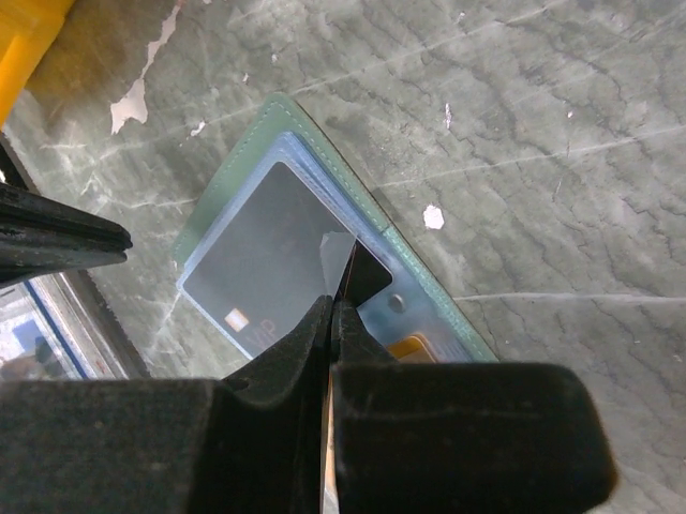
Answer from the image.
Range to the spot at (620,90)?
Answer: Maybe 9.5 cm.
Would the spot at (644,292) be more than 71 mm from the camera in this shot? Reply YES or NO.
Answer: YES
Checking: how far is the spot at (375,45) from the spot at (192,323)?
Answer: approx 16.6 cm
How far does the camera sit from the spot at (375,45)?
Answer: I'd say 12.2 cm.
